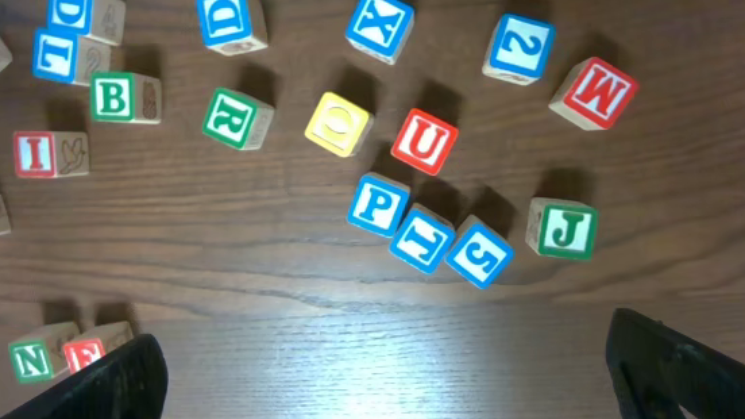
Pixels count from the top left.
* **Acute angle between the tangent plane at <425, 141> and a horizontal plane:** 1 degree
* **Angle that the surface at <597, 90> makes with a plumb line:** 90 degrees
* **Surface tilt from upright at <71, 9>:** 89 degrees
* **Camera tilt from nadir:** 11 degrees
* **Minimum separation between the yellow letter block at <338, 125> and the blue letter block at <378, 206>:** 1.4 centimeters
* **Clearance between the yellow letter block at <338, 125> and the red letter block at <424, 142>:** 1.8 centimeters
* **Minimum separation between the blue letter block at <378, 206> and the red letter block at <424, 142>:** 1.3 centimeters
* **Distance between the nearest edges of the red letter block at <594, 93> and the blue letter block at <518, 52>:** 1.3 centimeters
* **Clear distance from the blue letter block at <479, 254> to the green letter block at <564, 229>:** 1.1 centimeters
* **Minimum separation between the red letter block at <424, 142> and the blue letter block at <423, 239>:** 1.9 centimeters
